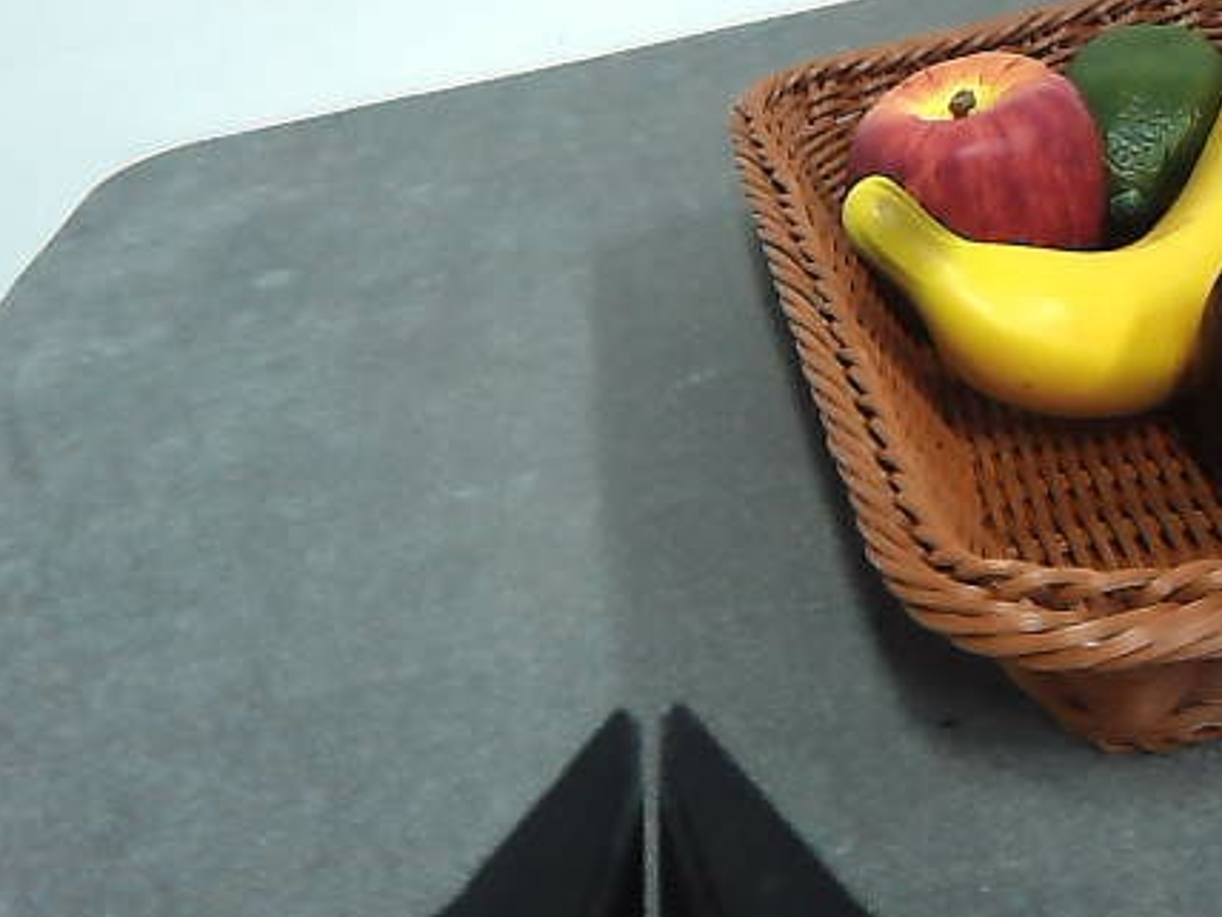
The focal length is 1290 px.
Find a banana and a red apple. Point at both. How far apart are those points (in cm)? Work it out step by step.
Banana: pixel (1060, 332), depth ~ 29.5 cm
Red apple: pixel (989, 135), depth ~ 33.2 cm
Offset across the image ~ 5.4 cm
Depth offset = 33.2 - 29.5 = 3.7 cm
Total distance = sqrt(offset across the image**2 + depth offset**2) = sqrt(5.4**2 + 3.7**2) = 6.5 cm
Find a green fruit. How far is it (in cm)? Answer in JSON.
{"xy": [1149, 78], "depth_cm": 37.4}
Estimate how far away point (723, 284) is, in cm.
45.6
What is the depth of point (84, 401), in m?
0.478
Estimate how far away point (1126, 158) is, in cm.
36.5
